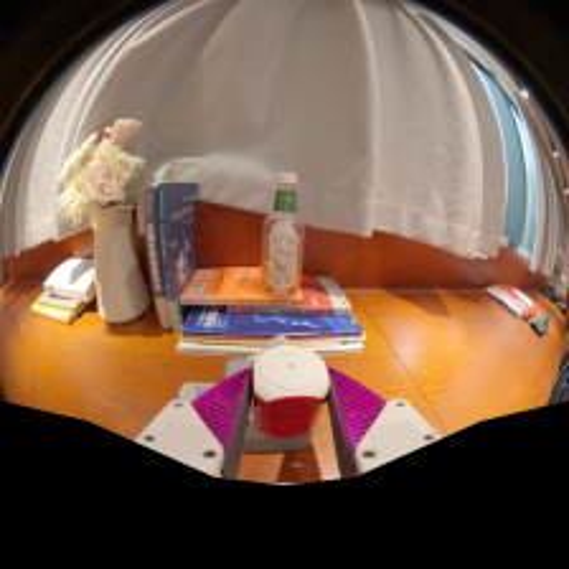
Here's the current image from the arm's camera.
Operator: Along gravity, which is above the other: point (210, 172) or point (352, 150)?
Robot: Point (352, 150).
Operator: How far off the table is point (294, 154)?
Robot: 30 centimeters.
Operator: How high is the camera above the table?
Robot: 23 centimeters.
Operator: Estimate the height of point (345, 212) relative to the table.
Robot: 20 centimeters.
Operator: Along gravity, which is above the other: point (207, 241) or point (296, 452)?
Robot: Point (207, 241).
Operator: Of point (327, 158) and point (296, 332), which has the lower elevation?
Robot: Point (296, 332).
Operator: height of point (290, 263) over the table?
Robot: 12 centimeters.
